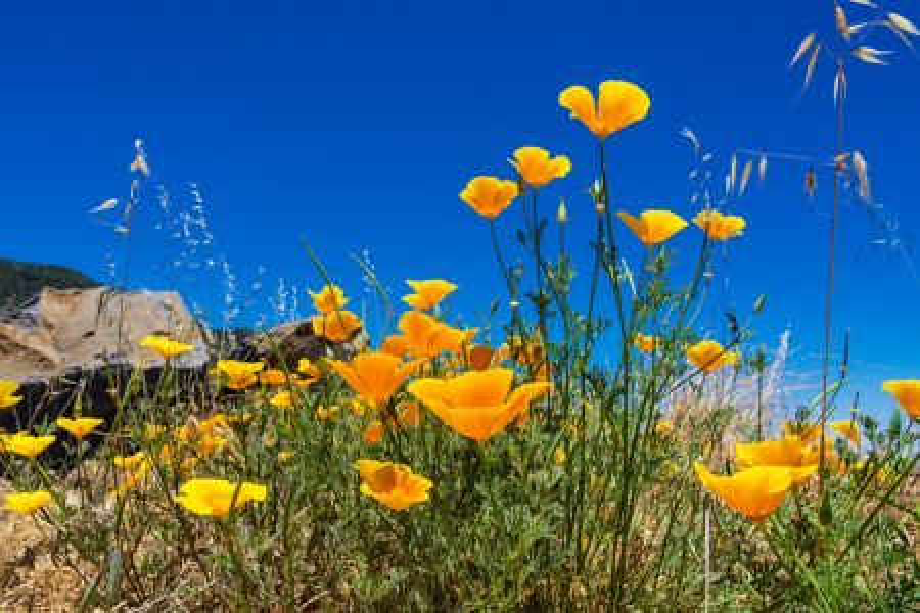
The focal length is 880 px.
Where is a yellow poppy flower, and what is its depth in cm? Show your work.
Pixel: (477, 401)
Edges: (409, 393), (550, 387)
Size in the image = sqrt((550 - 409)**2 + (393 - 387)**2) = 141 px
True size ~ 5.3 cm
Distance = focal length * true size / size in the image = 880 * 5.3 / 141 = 33.1 cm
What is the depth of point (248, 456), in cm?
46.6
